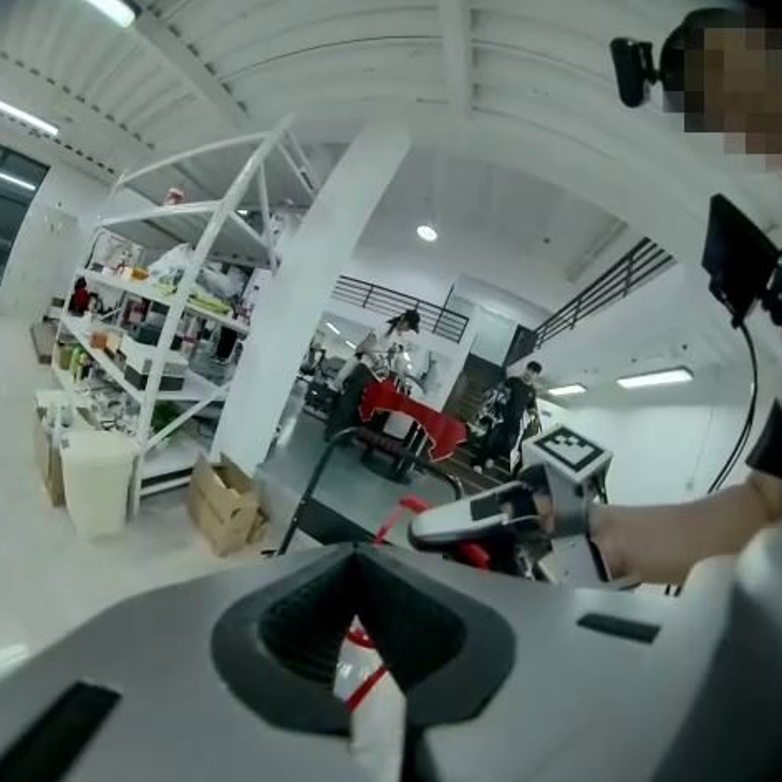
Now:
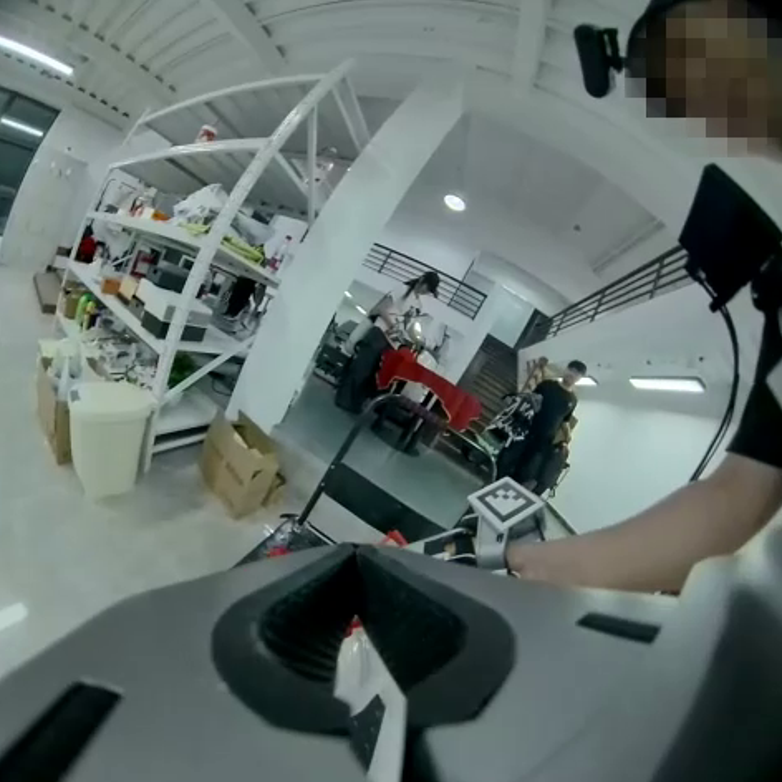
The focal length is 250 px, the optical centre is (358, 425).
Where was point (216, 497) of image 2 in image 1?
[201, 536]
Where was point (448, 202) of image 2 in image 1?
[420, 233]
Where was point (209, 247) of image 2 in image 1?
[177, 305]
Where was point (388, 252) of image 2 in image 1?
[369, 287]
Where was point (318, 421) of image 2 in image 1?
[306, 458]
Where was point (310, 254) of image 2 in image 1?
[276, 302]
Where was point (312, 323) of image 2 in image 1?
[283, 368]
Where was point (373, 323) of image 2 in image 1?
[359, 360]
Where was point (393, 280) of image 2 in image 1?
[378, 315]
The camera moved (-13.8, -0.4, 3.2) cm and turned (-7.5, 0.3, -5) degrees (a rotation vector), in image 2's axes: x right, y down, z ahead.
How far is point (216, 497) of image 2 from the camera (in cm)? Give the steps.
In image 1: (201, 536)
Lens distortion: too large to triangulate
Depth by eye ≈ 110.2 cm
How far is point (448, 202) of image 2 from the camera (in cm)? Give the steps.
In image 1: (420, 233)
Lens distortion: too large to triangulate
Depth by eye ≈ 482.3 cm
